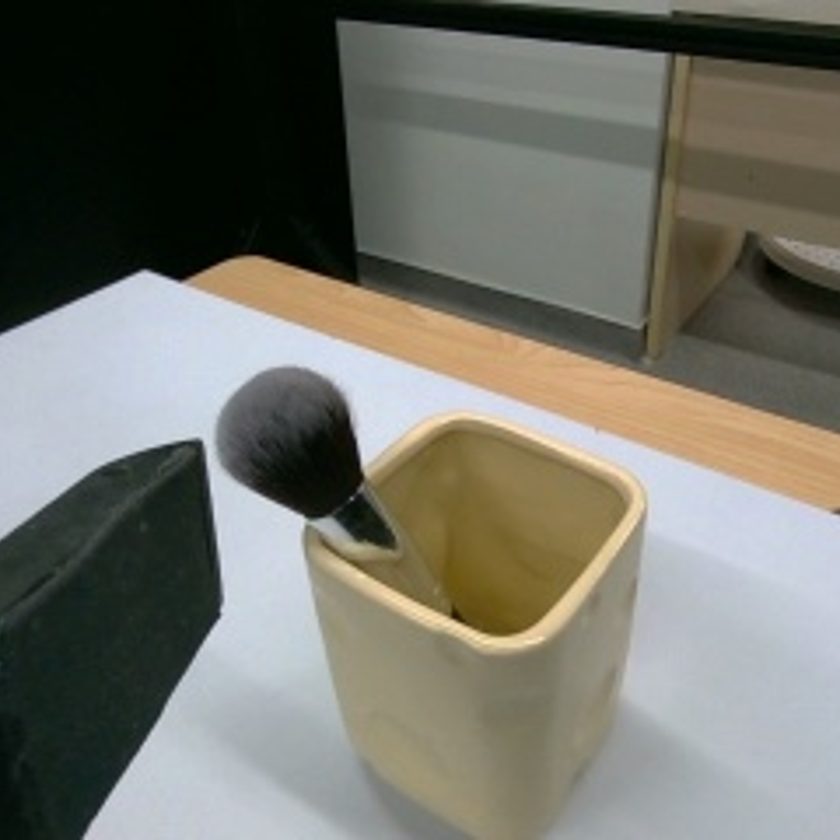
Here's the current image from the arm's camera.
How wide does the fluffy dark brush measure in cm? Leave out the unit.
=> 3.8
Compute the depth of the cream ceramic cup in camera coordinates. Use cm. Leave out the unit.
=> 19.0
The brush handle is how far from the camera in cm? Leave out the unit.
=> 20.8
